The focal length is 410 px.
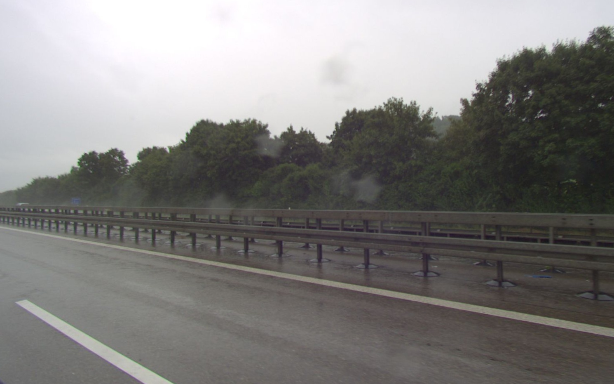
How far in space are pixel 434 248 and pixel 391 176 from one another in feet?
90.4

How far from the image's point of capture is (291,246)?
928cm

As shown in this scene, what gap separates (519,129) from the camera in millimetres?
25602

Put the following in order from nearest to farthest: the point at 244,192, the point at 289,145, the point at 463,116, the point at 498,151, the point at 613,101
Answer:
the point at 613,101 → the point at 498,151 → the point at 463,116 → the point at 244,192 → the point at 289,145

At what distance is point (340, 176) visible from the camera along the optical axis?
131 ft

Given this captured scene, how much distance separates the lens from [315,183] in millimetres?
41573

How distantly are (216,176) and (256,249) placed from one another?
126 ft

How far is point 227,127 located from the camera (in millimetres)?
53294

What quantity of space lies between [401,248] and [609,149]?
78.0ft

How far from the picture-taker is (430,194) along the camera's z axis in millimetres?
31745

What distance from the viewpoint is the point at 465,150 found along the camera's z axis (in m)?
35.6

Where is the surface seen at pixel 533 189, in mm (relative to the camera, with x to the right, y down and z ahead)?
(15030, -143, 26520)

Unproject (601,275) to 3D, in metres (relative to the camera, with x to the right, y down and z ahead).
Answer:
(3.83, 1.06, 5.19)

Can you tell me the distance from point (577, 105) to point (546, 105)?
1819mm

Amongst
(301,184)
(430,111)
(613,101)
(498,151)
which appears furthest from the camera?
(301,184)

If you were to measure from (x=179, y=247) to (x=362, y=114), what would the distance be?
35383 millimetres

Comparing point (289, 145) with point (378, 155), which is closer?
point (378, 155)

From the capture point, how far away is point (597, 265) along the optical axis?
5.24 meters

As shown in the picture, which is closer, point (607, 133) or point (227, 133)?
point (607, 133)

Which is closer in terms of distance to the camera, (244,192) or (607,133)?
(607,133)

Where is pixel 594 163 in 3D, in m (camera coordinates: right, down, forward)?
(17.90, -1.73, 24.72)

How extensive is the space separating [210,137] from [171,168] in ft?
27.1

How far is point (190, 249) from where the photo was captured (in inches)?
496
